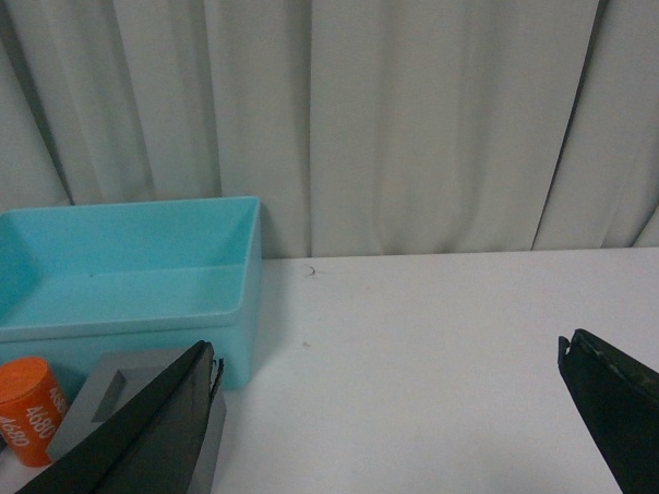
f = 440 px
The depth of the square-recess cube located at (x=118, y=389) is thirty-three centimetres.
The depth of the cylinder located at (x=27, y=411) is thirty-three centimetres.
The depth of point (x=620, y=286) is fifty-five centimetres.
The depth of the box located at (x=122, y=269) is fifty-nine centimetres.
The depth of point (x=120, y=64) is forty-nine centimetres.
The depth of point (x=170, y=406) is eight centimetres.
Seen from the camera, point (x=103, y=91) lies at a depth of forty-nine centimetres.
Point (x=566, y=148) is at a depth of fifty-three centimetres.
